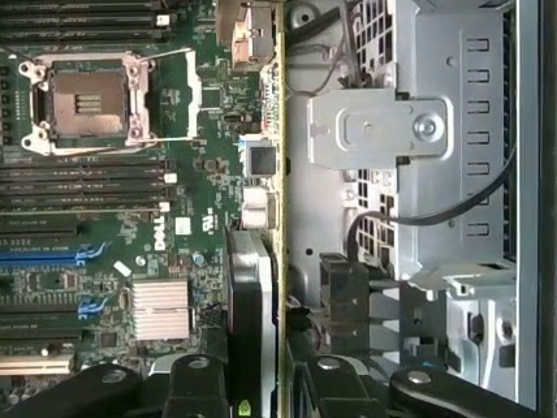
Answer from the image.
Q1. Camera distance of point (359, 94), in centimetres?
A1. 31.4 cm

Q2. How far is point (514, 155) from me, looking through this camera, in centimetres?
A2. 28.7 cm

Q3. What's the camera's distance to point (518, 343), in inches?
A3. 10.8 in

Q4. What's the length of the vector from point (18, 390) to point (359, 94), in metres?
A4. 0.335 m

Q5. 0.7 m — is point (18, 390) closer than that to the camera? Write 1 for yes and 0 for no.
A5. 1

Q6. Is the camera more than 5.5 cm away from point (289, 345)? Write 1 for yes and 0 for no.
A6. 1

